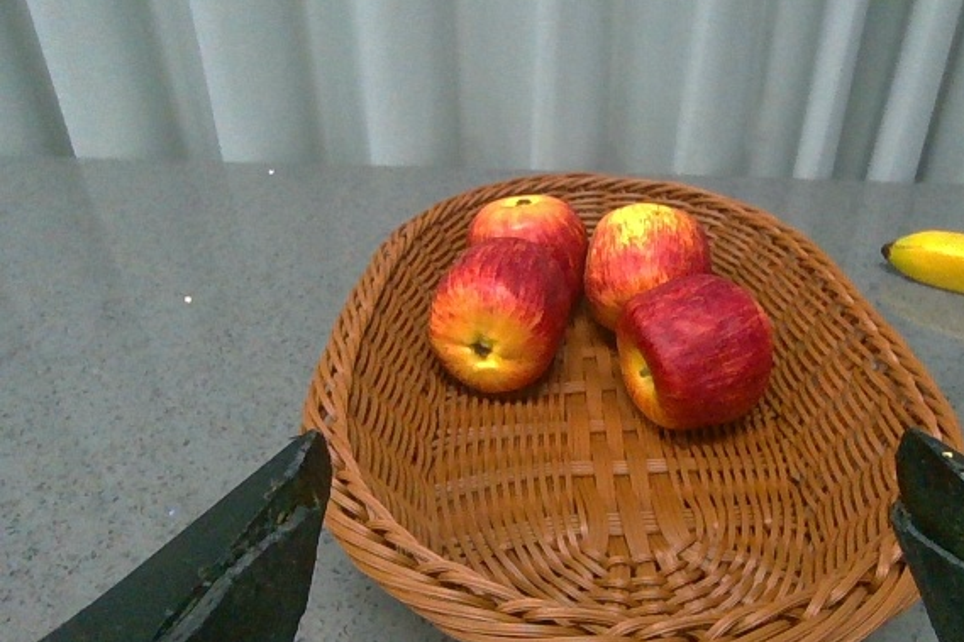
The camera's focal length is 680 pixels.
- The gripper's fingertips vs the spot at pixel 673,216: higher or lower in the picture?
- lower
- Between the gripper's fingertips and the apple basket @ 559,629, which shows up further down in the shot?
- the apple basket @ 559,629
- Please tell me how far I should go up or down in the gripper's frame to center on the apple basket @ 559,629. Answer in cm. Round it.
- 9 centimeters down
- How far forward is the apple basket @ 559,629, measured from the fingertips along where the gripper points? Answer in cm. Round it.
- about 3 centimeters
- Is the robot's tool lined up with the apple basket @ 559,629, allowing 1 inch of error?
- no
